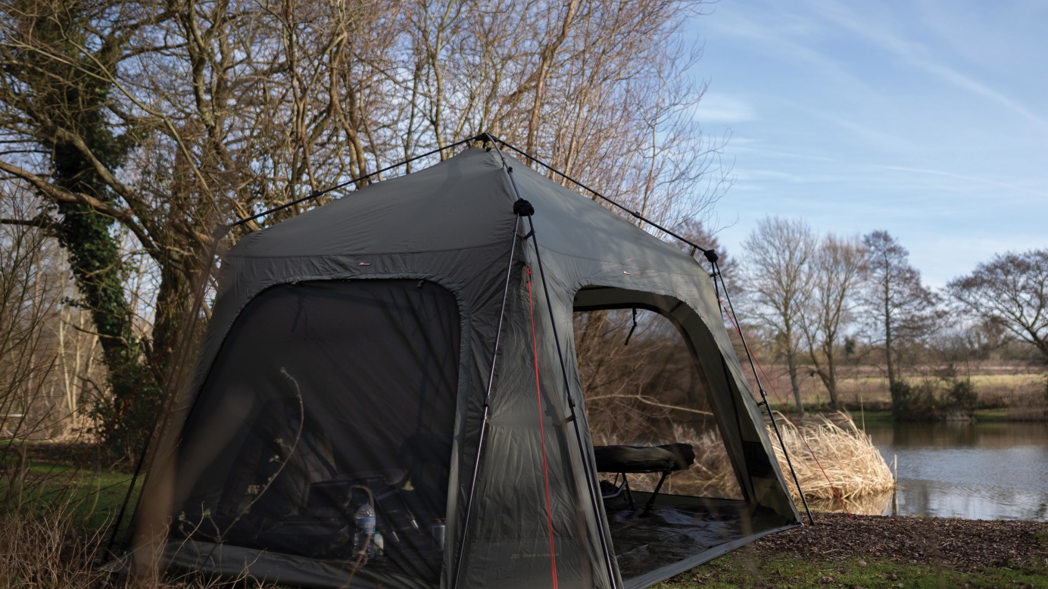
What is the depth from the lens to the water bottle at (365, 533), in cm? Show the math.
Edge pixels: (368, 500), (366, 559)
True size across the line of sight ~ 28.6 cm
Apparent size = sqrt((368 - 366)**2 + (559 - 500)**2) = 59 px
Focal length ~ 840 px
Distance from the camera = focal length * true size / apparent size = 840 * 28.6 / 59 = 407.2 cm
